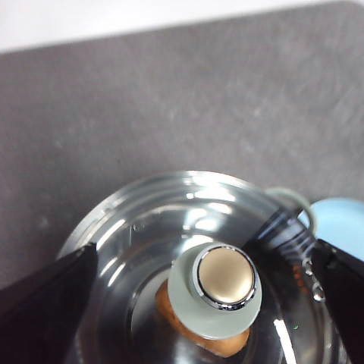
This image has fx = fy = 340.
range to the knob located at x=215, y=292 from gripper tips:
110 mm
